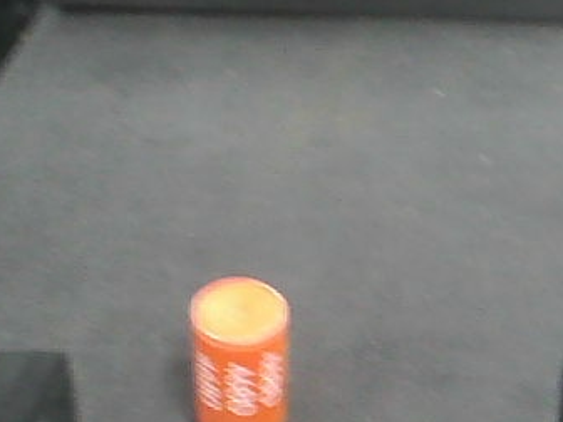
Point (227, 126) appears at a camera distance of 27.9 inches.
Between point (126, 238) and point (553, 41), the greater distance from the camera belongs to point (553, 41).
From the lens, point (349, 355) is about 19.4 inches away.
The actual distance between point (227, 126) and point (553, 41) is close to 14.9 inches.
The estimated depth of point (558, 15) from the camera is 34.9 inches.
